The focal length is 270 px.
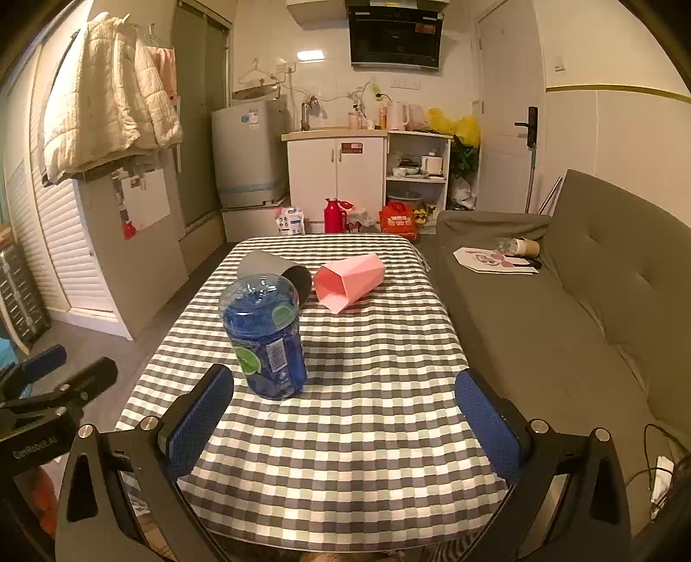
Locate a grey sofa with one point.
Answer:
[583,302]

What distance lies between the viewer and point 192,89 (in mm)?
1224

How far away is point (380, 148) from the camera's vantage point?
1.693 meters

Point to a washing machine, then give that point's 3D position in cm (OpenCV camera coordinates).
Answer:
(251, 155), at (-67.8, -96.0, 164.5)

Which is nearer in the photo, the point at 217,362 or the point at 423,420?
the point at 423,420

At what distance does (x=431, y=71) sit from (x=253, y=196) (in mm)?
1826

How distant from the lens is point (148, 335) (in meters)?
1.039

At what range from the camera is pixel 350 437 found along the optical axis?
21.1 centimetres

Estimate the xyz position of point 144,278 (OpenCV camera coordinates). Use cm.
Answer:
(-104.6, -6.0, 109.5)

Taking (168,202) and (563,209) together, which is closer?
(563,209)

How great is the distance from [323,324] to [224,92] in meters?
2.432

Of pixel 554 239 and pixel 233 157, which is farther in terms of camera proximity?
pixel 233 157

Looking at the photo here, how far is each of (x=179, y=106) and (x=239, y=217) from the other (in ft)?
3.272

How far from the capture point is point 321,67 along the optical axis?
5.462 feet

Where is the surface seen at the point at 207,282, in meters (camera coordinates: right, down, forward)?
(-0.257, -0.013, 0.446)

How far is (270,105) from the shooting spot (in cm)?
152.7

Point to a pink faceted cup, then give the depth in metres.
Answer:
[350, 281], 0.344 metres

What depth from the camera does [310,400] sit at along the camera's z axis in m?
0.248

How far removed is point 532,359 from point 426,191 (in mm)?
1747

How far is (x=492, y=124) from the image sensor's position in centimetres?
148.8
